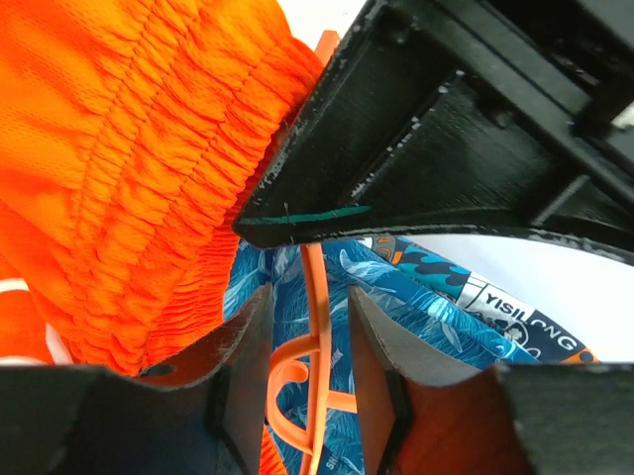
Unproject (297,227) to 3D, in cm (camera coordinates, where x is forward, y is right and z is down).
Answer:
(11.9, -0.5, -0.4)

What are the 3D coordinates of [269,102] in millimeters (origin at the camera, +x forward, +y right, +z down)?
(104, -12, -37)

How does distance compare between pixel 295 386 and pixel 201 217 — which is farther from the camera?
pixel 295 386

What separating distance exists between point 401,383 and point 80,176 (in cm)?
10.9

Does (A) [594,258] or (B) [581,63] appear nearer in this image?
(B) [581,63]

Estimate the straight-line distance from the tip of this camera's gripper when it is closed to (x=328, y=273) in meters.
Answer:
0.280

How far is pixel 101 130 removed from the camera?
11.1cm

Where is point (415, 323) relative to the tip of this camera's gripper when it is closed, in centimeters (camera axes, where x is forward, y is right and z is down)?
(21.5, 9.6, 5.9)

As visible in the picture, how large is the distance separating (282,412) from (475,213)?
0.388m

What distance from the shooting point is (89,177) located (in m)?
0.115

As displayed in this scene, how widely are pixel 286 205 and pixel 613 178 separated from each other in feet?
0.264

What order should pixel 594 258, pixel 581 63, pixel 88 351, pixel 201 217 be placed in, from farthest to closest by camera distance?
pixel 594 258, pixel 88 351, pixel 201 217, pixel 581 63

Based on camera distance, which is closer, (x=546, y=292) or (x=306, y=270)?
(x=306, y=270)

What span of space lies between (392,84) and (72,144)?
0.303 ft

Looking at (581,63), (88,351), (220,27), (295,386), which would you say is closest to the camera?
(581,63)

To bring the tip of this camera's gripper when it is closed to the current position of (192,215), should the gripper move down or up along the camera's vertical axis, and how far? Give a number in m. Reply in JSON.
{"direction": "up", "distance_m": 0.028}

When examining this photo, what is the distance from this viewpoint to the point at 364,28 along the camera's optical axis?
8.2cm

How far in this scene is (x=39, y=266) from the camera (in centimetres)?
13.7

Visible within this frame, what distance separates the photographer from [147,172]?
112 mm

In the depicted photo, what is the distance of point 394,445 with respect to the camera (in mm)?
65

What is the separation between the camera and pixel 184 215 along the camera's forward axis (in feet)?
0.387

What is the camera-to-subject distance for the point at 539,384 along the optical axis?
0.033 metres

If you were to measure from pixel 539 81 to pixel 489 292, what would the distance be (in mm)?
388

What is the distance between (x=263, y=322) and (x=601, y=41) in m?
0.097

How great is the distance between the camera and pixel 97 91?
0.106 meters

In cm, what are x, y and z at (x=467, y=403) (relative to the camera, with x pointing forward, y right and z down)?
(4.0, 1.6, 1.7)

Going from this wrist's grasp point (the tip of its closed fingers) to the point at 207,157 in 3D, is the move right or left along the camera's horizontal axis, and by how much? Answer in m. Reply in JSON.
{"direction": "left", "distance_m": 0.029}
